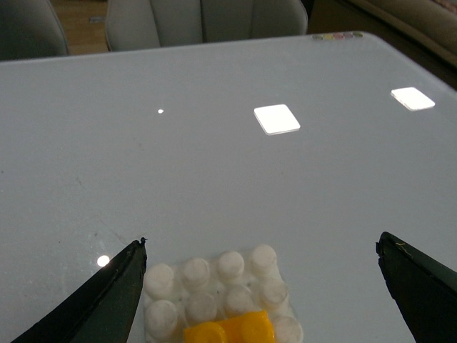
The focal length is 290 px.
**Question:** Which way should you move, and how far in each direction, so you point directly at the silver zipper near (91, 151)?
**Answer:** This photo doesn't show any silver zipper.

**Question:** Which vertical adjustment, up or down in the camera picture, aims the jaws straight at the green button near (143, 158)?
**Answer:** I don't see any green button in this image.

